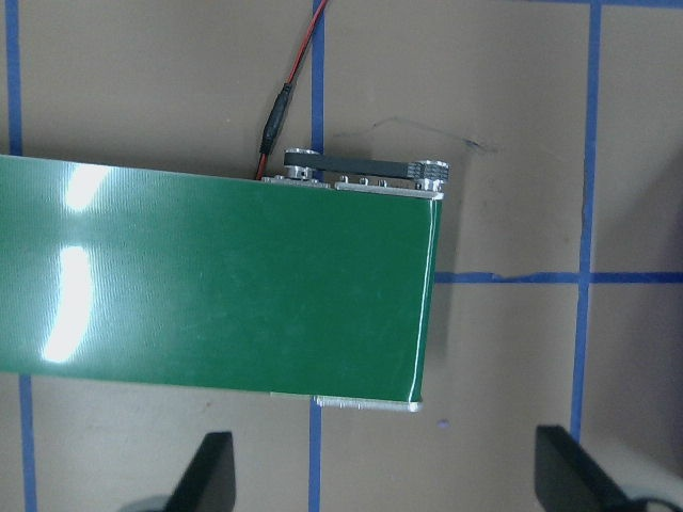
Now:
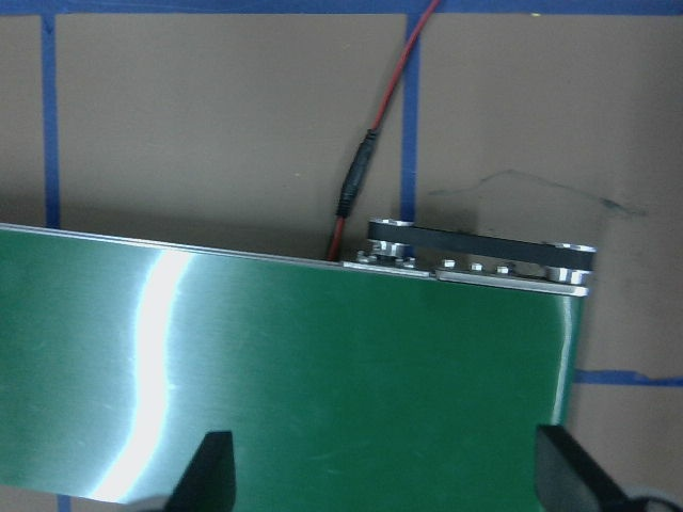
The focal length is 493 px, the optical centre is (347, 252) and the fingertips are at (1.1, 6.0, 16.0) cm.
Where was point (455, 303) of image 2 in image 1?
[348, 207]
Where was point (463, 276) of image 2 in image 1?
[354, 186]
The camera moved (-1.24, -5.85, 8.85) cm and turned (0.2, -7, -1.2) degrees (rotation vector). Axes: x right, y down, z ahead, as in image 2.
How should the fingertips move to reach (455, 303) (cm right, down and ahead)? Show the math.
Match in image 1: (348, 207)
Lens distortion: small
With the camera's turn undone = (348, 207) rotated by (-0.2, 7, 1.2) degrees = (409, 209)
Parallax in y = 209 − 303 = -94 px
Pixels from centre = 209 − 252 = -43 px
Depth = (focal length × move down − pixels from centre × move ahead) ÷ parallax = (493 × (-5.85) − (-43) × 8.85) ÷ (-94) = (-2884.05 − (-380.55)) ÷ (-94) = -2503.5 ÷ (-94) = 26.6 cm
Right of the camera = (x − centre x) × depth ÷ focal length = (455 − 347) × 26.6 ÷ 493 = 5.8 cm
Down from the camera = (y − centre y) × depth ÷ focal length = (303 − 252) × 26.6 ÷ 493 = 2.8 cm
From the fingertips = (right, down, depth) − fingertips = (5.8, 2.8, 26.6) − (1.1, 6.0, 16.0) = (4.7, -3.2, 10.6) cm
Between the fingers? no
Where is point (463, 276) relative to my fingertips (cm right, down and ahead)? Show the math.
Match in image 1: (354, 186)
Lens distortion: small
With the camera's turn undone = (354, 186) rotated by (-0.2, 7, 1.2) degrees = (416, 188)
Parallax in y = 188 − 276 = -88 px
Pixels from centre = 188 − 252 = -64 px
Depth = (focal length × move down − pixels from centre × move ahead) ÷ parallax = (493 × (-5.85) − (-64) × 8.85) ÷ (-88) = (-2884.05 − (-566.4)) ÷ (-88) = -2317.65 ÷ (-88) = 26.3 cm
Right of the camera = (x − centre x) × depth ÷ focal length = (463 − 347) × 26.3 ÷ 493 = 6.2 cm
Down from the camera = (y − centre y) × depth ÷ focal length = (276 − 252) × 26.3 ÷ 493 = 1.3 cm
From the fingertips = (right, down, depth) − fingertips = (6.2, 1.3, 26.3) − (1.1, 6.0, 16.0) = (5.1, -4.7, 10.3) cm
Between the fingers? no
